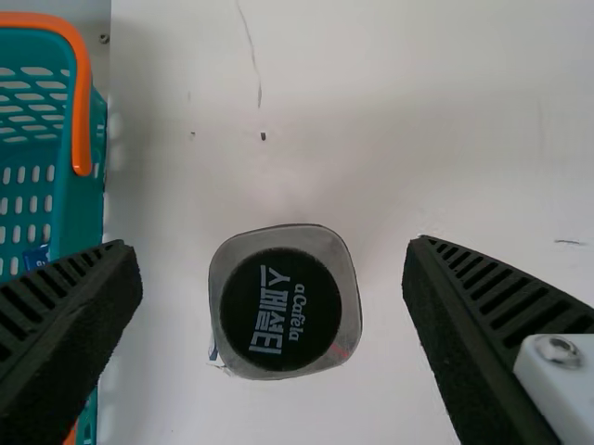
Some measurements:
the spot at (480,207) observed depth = 28.6 centimetres
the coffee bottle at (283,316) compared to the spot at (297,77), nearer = the coffee bottle at (283,316)
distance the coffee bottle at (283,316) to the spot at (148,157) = 23.1 centimetres
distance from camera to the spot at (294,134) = 29.5 centimetres
